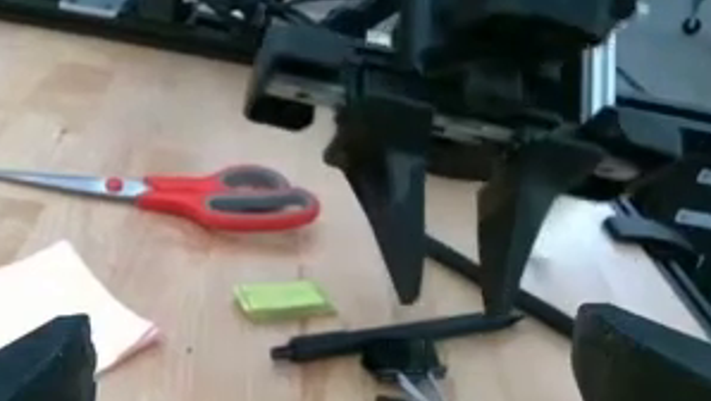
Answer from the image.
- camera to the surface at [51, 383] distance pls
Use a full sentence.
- From where the picture was taken, the surface at [51, 383] is about 3.3 in away.
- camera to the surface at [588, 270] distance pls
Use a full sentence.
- From where the picture was taken, the surface at [588, 270] is about 19.1 in away.
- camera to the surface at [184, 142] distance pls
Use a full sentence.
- From where the picture was taken, the surface at [184, 142] is about 19.9 in away.
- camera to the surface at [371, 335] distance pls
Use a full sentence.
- From where the picture was taken, the surface at [371, 335] is about 14.1 in away.
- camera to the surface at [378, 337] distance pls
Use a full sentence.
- From where the picture was taken, the surface at [378, 337] is about 14.2 in away.
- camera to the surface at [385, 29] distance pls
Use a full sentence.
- From where the picture was taken, the surface at [385, 29] is about 26.4 in away.
